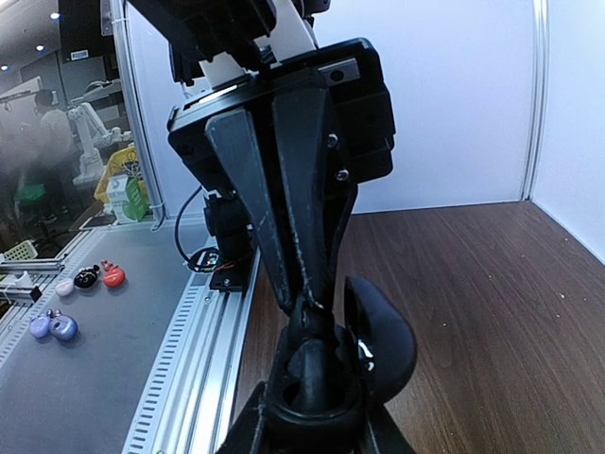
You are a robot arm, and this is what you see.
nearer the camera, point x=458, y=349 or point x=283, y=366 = point x=283, y=366
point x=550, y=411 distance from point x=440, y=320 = 21.2 centimetres
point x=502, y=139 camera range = 71.0 centimetres
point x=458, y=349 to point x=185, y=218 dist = 68.0 centimetres
